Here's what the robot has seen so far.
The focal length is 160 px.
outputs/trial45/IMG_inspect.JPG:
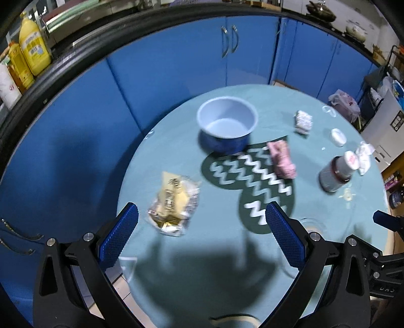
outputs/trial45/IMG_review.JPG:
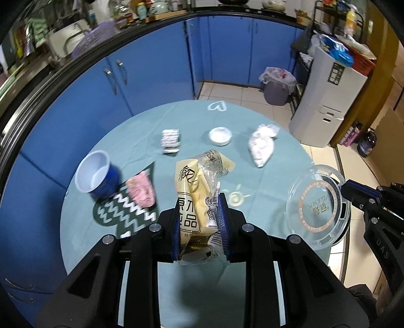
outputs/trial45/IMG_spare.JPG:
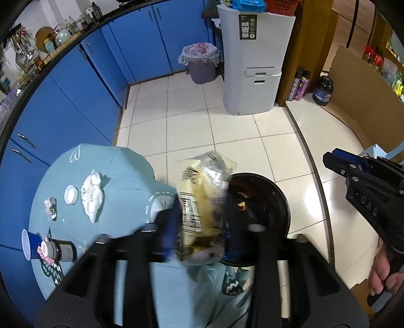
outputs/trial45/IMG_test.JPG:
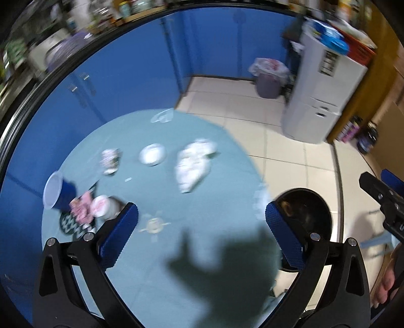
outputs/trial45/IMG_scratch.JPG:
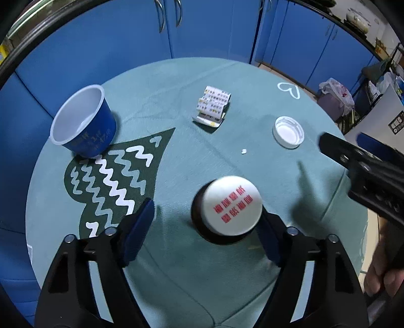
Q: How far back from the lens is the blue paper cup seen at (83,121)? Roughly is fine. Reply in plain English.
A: Maybe 17 centimeters.
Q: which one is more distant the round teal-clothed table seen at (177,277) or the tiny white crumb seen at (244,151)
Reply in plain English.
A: The tiny white crumb.
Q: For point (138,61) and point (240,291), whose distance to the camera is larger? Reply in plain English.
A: It's point (138,61).
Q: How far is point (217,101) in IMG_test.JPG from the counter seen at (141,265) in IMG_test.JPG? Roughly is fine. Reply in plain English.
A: They're about 125 centimeters apart.
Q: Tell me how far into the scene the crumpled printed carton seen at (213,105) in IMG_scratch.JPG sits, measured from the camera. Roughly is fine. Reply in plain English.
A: 16 centimeters from the camera.
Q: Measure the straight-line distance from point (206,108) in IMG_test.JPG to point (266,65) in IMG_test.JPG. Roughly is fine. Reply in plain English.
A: It comes to 63 centimeters.
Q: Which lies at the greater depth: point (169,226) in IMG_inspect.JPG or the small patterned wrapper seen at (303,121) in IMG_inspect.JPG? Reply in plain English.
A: The small patterned wrapper seen at (303,121) in IMG_inspect.JPG, I'd say.
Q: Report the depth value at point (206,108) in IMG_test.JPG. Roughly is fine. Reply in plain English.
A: 119 centimeters.
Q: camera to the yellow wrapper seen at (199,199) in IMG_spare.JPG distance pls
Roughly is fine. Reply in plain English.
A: Roughly 9 centimeters from the viewpoint.
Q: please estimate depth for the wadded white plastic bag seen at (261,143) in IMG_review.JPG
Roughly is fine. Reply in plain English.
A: Close to 26 centimeters.
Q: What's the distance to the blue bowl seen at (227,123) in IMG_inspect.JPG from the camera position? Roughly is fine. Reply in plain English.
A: I'd estimate 26 centimeters.
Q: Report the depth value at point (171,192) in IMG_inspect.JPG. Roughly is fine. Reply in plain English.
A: I'd estimate 18 centimeters.
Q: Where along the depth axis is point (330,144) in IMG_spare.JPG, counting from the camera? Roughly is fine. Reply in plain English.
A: About 80 centimeters from the camera.
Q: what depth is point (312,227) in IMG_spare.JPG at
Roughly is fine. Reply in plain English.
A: Close to 66 centimeters.
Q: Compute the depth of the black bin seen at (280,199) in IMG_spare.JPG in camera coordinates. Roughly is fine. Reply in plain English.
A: That's 34 centimeters.
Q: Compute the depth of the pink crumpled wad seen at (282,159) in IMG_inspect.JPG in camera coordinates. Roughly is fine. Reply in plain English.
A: The pink crumpled wad seen at (282,159) in IMG_inspect.JPG sits about 19 centimeters away.
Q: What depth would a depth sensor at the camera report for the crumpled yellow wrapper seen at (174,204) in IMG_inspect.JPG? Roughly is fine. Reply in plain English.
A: 18 centimeters from the camera.
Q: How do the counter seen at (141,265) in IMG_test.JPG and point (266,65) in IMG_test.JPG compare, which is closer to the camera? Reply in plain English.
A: Should be the counter seen at (141,265) in IMG_test.JPG.
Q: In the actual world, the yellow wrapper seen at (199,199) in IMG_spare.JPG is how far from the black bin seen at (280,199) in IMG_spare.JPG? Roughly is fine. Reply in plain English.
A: About 32 centimeters.
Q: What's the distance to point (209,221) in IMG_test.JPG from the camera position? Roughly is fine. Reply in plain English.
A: Maybe 21 centimeters.
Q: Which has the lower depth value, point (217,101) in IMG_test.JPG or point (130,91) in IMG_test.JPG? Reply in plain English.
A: Point (130,91) in IMG_test.JPG sits closer.
